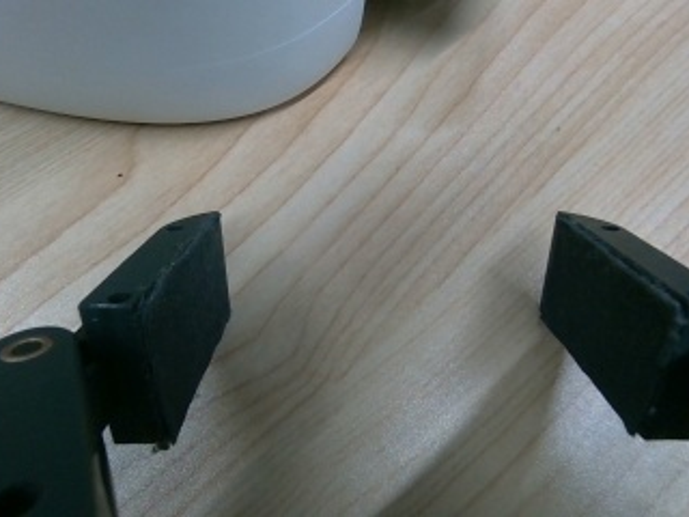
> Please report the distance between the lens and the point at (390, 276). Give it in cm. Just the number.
10.7
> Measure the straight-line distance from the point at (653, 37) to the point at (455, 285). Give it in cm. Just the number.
10.7
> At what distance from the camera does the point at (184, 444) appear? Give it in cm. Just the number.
9.3
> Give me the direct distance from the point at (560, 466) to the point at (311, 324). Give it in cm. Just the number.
5.8
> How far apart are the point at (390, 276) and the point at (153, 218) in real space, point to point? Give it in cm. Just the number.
5.9
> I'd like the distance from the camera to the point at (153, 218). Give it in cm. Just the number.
11.4
